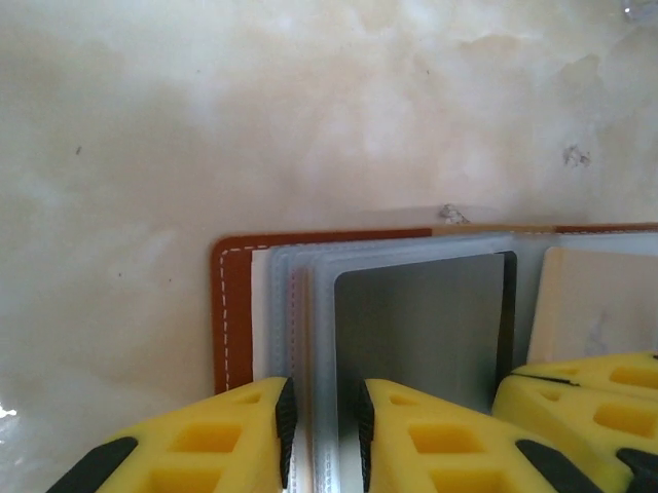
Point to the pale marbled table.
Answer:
(256, 124)

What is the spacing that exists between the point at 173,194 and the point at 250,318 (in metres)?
0.032

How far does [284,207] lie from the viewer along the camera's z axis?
93 millimetres

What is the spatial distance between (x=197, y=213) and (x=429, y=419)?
60 millimetres

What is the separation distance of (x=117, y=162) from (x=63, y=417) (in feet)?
0.173

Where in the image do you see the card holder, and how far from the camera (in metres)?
(233, 318), 0.091 metres

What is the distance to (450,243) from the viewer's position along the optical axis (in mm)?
106

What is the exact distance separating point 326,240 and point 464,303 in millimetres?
43

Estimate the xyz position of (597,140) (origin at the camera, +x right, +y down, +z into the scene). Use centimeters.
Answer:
(9.3, -3.7, 13.5)

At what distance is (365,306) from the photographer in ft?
0.320

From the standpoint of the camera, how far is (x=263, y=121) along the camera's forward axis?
0.287ft

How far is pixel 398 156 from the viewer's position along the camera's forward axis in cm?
10.3

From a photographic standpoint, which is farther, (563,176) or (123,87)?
(563,176)

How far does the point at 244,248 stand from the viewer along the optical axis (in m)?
0.091

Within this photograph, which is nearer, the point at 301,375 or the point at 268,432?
the point at 268,432

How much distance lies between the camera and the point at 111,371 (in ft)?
0.275

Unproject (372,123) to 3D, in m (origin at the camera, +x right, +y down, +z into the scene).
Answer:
(0.012, -0.031, 0.099)

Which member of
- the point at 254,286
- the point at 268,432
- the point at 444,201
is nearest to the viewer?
the point at 268,432

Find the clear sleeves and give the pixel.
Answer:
(298, 308)

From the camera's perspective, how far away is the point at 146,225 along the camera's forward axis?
3.21 inches
